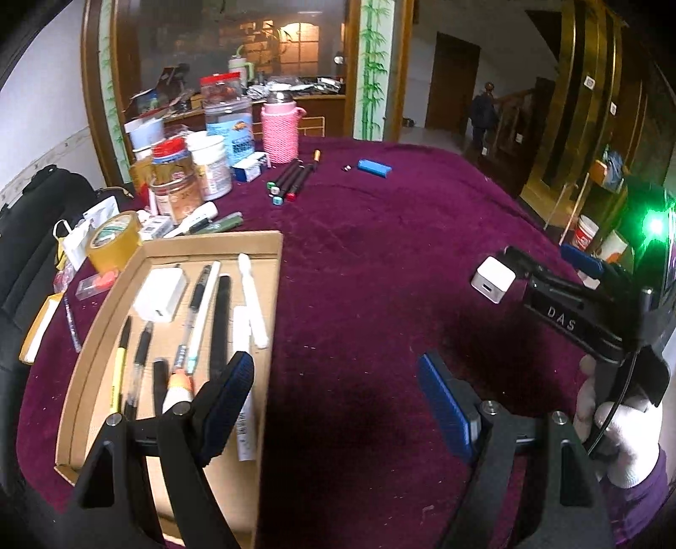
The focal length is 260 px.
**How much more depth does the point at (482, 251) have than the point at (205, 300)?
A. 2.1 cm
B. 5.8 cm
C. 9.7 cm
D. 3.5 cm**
C.

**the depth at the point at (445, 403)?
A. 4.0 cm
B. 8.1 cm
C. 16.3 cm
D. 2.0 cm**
B.

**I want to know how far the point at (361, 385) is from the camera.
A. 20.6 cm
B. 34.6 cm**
A.

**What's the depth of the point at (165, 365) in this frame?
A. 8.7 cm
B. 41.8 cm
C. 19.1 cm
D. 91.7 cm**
C.

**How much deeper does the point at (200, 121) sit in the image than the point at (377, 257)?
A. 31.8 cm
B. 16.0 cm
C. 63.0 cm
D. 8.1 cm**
C.

